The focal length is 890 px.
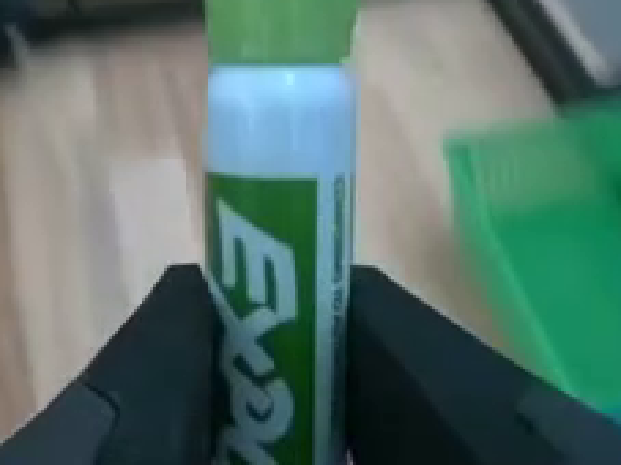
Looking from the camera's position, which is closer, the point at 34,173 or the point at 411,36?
the point at 34,173

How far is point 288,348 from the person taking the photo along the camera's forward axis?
0.090m

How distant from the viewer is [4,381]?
1.385ft

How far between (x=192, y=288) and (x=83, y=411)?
0.100 ft

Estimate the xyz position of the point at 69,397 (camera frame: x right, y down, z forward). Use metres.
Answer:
(-0.020, 0.013, 0.071)

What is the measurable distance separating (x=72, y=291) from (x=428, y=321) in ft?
1.266

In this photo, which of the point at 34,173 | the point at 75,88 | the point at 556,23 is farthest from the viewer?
the point at 556,23

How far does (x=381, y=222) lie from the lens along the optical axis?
49.2cm

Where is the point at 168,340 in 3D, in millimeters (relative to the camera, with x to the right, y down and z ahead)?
(-14, 10, 84)

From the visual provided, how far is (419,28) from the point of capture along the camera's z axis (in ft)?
1.916

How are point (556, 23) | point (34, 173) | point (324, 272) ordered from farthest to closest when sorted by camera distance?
point (556, 23), point (34, 173), point (324, 272)

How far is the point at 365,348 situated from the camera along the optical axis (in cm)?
9.1

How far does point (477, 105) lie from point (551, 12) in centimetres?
8.9

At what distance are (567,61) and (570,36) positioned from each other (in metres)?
0.025

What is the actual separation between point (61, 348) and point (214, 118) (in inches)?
14.58

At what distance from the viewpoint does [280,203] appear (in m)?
0.088

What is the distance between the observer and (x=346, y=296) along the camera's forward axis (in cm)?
9.6

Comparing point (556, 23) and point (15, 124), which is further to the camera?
point (556, 23)

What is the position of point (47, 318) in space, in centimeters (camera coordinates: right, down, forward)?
(-13.4, 4.4, 44.3)

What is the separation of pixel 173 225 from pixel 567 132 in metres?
0.211

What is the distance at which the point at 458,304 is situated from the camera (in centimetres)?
46.6

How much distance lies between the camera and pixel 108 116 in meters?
0.525
